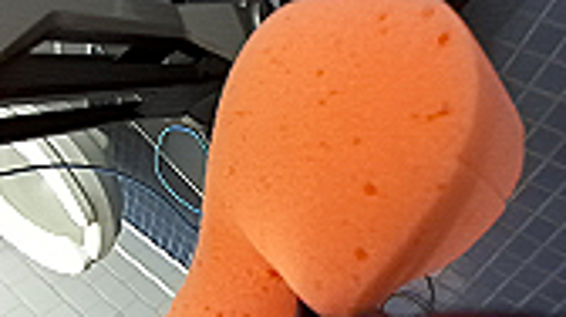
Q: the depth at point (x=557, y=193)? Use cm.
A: Roughly 54.9 cm
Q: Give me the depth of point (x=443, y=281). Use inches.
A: Roughly 27.6 in
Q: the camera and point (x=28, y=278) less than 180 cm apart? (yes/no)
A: Yes
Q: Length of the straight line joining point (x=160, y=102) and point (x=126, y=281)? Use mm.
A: Roughly 1123 mm
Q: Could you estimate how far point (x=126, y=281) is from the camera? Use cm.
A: Roughly 120.1 cm
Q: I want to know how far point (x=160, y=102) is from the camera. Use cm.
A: Roughly 35.2 cm
